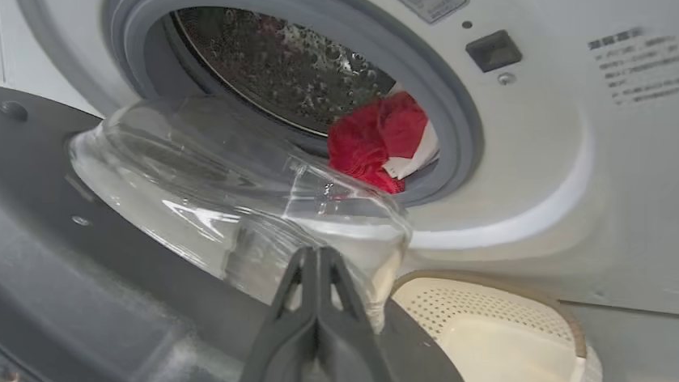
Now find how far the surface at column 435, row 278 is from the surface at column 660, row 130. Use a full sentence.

The distance from the surface at column 660, row 130 to the surface at column 435, row 278 is 352 mm.

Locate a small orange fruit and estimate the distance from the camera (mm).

This photo doesn't show any small orange fruit.

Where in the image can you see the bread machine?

The camera can't see the bread machine from here.

